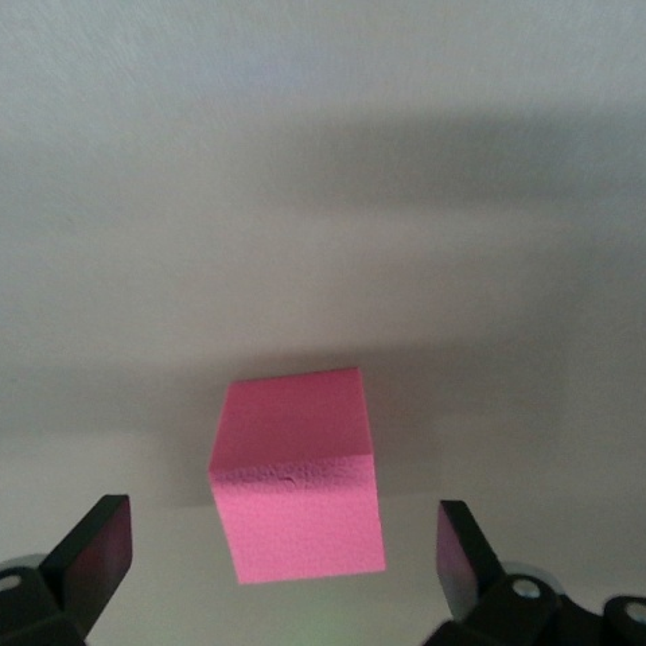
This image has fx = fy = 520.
Question: Point to the loose hot-pink foam cube.
Answer: [296, 473]

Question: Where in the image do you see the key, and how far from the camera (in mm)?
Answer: I can't spot any key.

